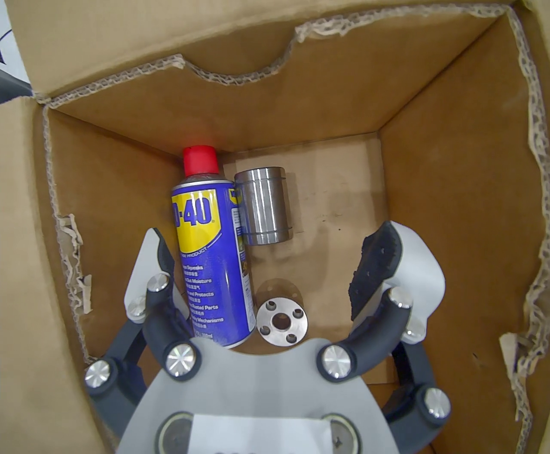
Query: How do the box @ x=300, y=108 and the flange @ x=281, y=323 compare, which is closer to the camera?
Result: The box.
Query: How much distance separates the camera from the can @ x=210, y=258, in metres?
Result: Roughly 0.182m.
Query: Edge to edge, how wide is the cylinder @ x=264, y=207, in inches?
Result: Roughly 1.8in.
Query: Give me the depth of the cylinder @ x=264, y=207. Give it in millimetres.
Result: Roughly 183mm.
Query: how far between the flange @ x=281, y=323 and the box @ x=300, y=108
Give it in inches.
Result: Roughly 8.4in.
